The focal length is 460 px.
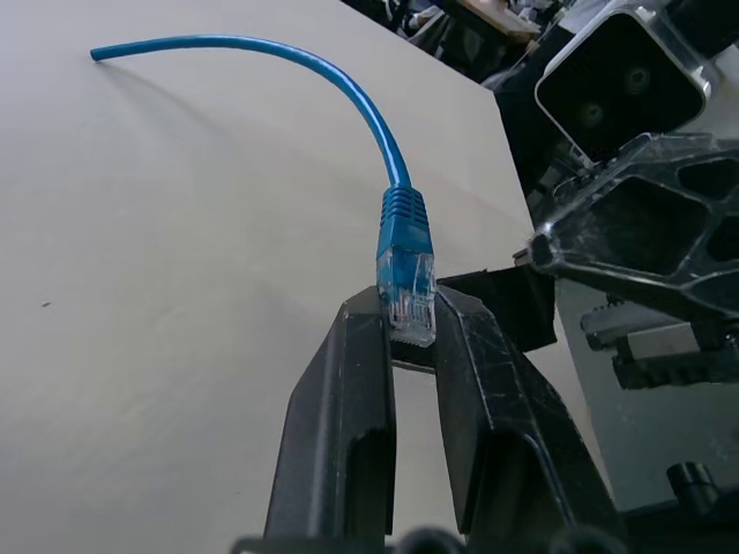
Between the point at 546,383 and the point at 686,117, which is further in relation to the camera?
the point at 686,117

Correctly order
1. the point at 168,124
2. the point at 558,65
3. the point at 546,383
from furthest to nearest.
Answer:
the point at 168,124 → the point at 558,65 → the point at 546,383

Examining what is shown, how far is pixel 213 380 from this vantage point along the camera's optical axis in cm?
13.0

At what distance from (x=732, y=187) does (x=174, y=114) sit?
211 mm

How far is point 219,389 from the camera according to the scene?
129 mm

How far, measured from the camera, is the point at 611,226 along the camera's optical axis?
0.08 metres

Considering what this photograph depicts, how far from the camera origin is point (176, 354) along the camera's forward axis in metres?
0.13

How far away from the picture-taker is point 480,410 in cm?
6.2

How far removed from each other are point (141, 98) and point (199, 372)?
0.15 m

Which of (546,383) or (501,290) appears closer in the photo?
(546,383)

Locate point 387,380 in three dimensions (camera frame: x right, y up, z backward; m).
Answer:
(0.003, -0.015, -0.067)

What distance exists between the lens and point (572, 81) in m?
0.14

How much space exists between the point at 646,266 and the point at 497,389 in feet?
0.12

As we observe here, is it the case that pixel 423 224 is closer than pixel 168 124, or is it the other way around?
pixel 423 224

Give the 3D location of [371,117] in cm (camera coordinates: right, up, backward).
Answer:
(0.1, 4.9, -13.7)

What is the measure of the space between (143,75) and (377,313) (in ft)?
0.68

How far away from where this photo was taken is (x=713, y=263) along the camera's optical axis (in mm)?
78

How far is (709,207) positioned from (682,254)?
13mm

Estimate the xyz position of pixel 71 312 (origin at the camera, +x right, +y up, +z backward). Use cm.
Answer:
(-8.2, -0.9, -12.4)

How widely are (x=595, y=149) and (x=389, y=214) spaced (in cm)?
8.5

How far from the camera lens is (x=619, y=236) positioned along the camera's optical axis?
0.260 ft

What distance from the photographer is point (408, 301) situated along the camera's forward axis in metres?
0.09

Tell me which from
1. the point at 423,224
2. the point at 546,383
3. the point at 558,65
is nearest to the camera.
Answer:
the point at 546,383
